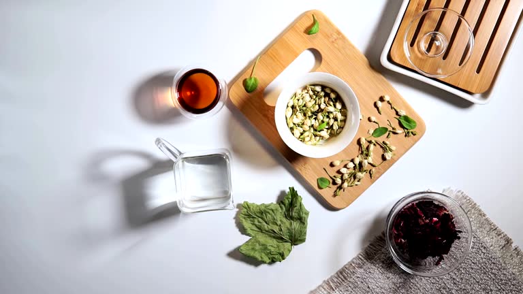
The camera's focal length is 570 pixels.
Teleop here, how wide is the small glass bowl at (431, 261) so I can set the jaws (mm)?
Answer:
That'd be about 120 mm.
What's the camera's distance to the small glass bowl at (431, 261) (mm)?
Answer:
Estimated at 795 mm.
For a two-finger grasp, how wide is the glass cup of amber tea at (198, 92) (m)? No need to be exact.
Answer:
About 0.08 m, judging by the image.
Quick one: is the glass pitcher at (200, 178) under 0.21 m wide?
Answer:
Yes.
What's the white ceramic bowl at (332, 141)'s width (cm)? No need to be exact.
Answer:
About 11 cm, judging by the image.
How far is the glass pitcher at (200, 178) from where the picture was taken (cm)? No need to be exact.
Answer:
It's 77 cm away.
